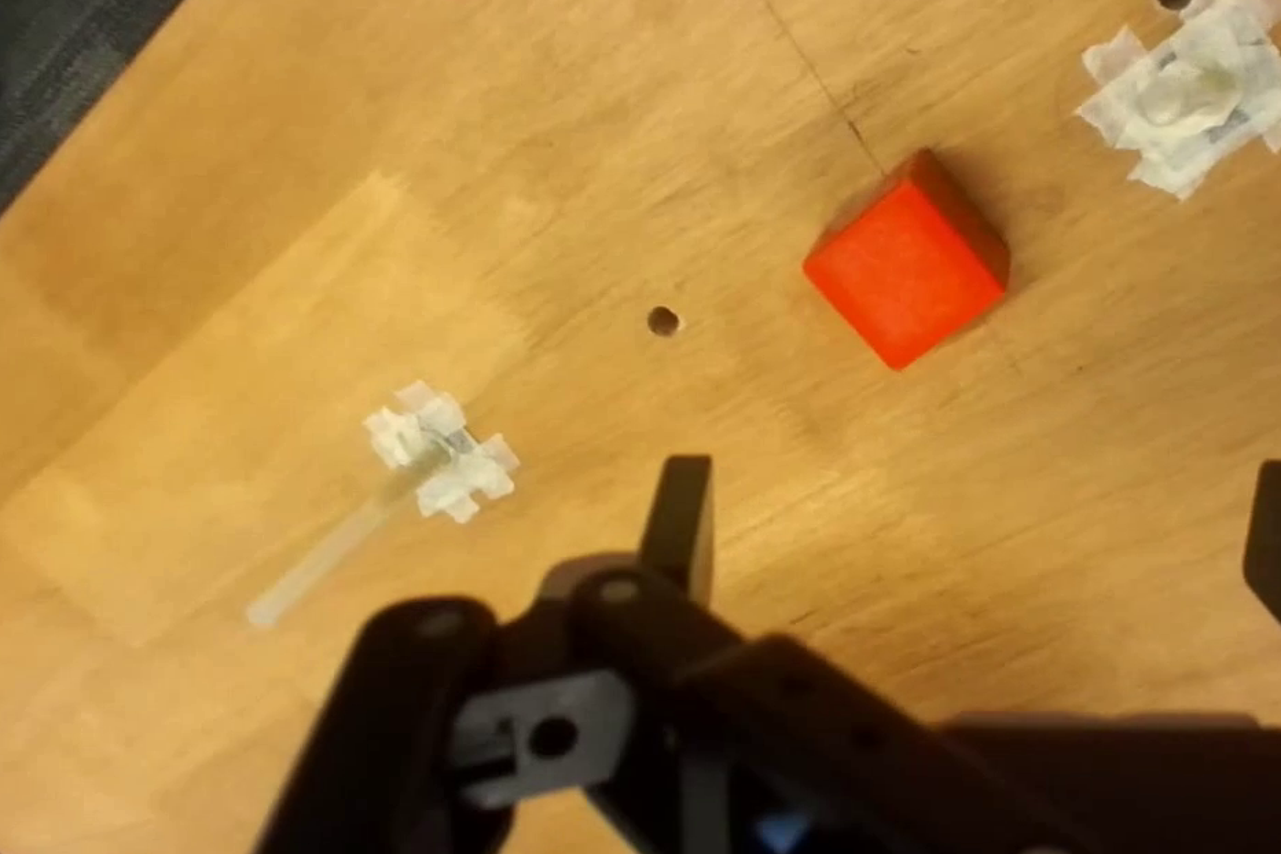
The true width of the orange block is 4.2 centimetres.
